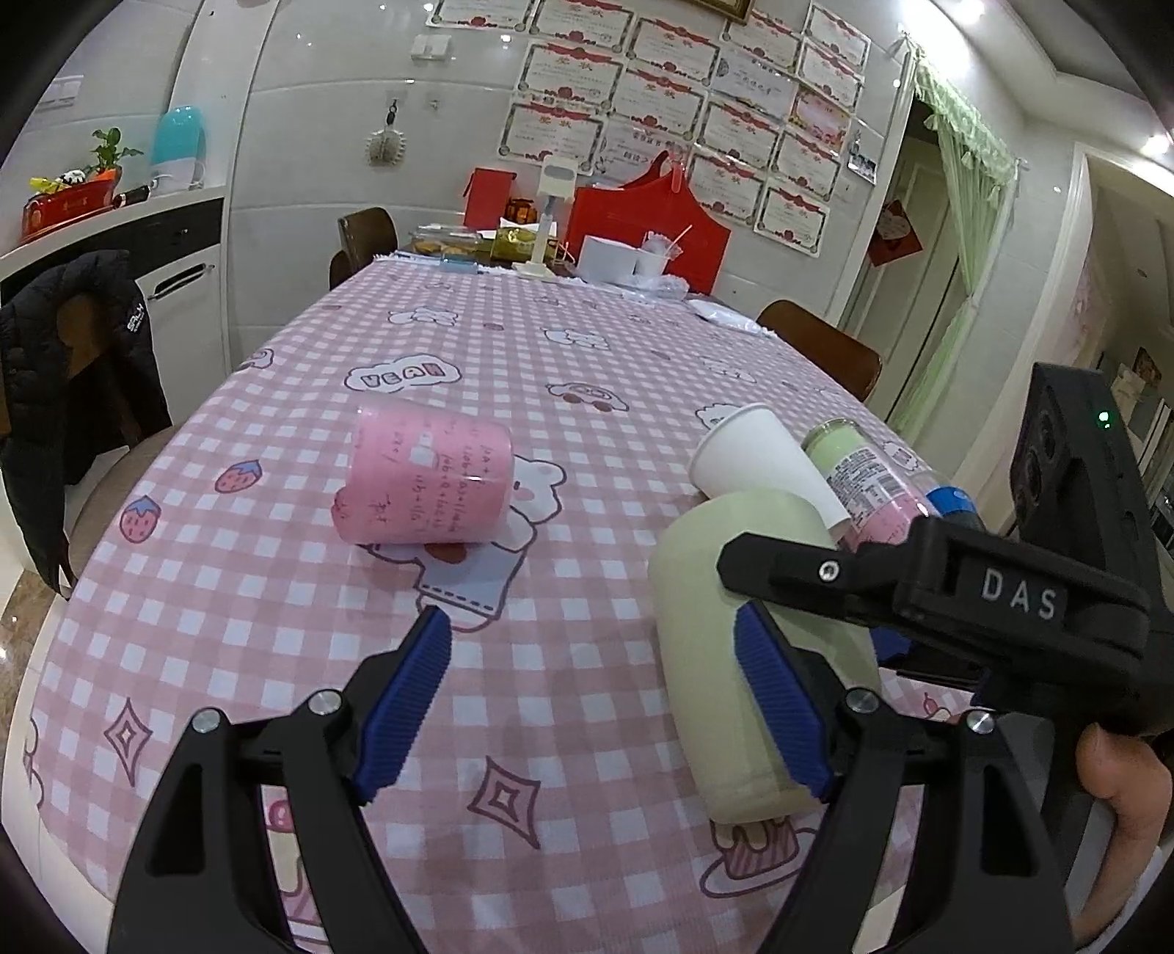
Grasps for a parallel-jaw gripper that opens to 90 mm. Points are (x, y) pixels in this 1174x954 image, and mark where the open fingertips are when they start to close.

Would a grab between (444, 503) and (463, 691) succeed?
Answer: No

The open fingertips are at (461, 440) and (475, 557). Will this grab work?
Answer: Yes

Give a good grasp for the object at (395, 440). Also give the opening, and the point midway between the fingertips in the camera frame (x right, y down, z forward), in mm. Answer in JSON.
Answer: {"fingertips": [[330, 481], [525, 472]], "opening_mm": 89, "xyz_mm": [-70, -6, 190]}

